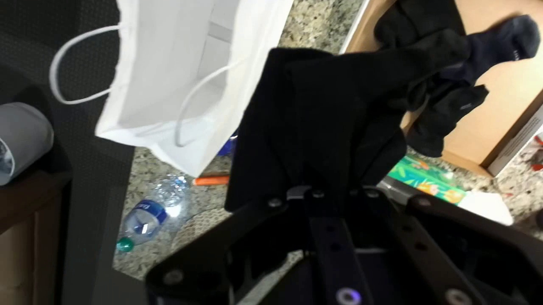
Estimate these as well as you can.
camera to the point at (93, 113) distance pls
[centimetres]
Estimated at 174.4 centimetres.
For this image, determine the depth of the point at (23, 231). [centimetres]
Its depth is about 166.8 centimetres.
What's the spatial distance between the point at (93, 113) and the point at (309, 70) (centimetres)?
Looks like 189.7 centimetres.
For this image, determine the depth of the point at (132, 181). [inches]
The depth is 27.7 inches.
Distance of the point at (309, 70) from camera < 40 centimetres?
Yes
